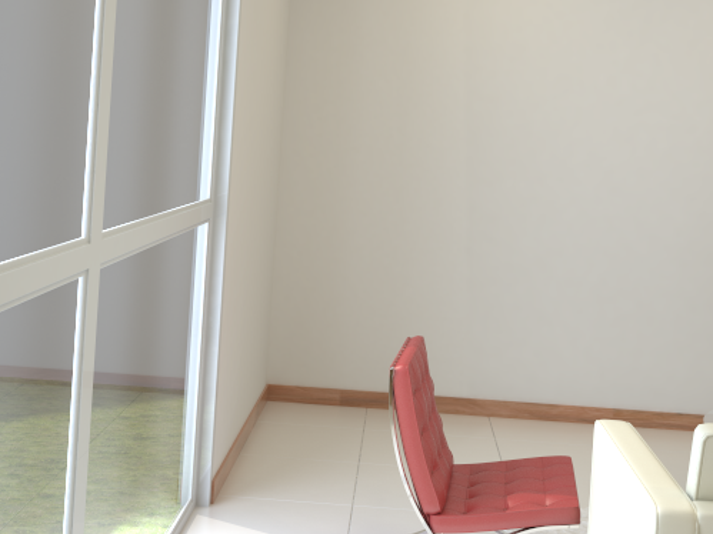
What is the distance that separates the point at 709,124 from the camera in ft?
23.6

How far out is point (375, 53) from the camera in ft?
23.7

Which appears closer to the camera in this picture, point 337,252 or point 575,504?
point 575,504

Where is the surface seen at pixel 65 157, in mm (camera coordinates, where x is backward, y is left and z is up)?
(-2910, 674, 253)

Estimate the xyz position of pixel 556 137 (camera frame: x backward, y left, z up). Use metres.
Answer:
(-7.22, -1.15, 0.74)

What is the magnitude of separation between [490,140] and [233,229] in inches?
89.4

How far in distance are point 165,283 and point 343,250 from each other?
3090 millimetres

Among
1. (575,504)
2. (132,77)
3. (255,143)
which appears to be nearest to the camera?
(132,77)

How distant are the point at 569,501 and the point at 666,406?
10.6 ft

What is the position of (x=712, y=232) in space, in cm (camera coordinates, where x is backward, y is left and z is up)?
(-724, -203, 20)

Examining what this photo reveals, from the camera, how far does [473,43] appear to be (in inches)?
283

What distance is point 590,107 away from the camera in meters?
7.20

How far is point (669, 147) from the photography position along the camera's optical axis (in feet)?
23.6

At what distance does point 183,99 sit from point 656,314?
3830 mm

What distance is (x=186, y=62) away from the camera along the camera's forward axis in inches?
172

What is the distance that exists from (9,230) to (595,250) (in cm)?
517

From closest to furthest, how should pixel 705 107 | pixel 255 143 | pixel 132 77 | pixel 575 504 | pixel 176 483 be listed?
pixel 132 77, pixel 575 504, pixel 176 483, pixel 255 143, pixel 705 107

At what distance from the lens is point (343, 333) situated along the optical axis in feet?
24.2

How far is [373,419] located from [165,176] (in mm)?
3282

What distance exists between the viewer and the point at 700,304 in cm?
729

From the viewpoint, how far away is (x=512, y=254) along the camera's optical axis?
24.0ft

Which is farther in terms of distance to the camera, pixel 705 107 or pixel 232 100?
pixel 705 107

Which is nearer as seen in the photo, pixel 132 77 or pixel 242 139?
pixel 132 77
